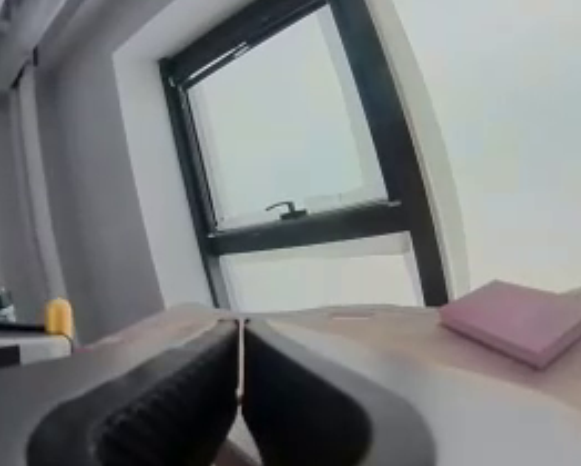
1. Please verify whether the lens is less than 560 millimetres from the spot at <524, 125>.
no
2. Can you tell me which is farther away, the spot at <293, 76> or the spot at <395, 36>?
the spot at <293, 76>
3. In three-dimensional space, how far apart are the spot at <41, 187> and the spot at <362, 294>?
1600 millimetres
4. Range to the spot at <349, 365>?
82 millimetres
5. Tell me the distance from the camera to the spot at <362, 294>.
1237 millimetres
6. Range to the spot at <213, 269>?
1498 millimetres
7. please estimate depth for the spot at <41, 187>
1430 millimetres
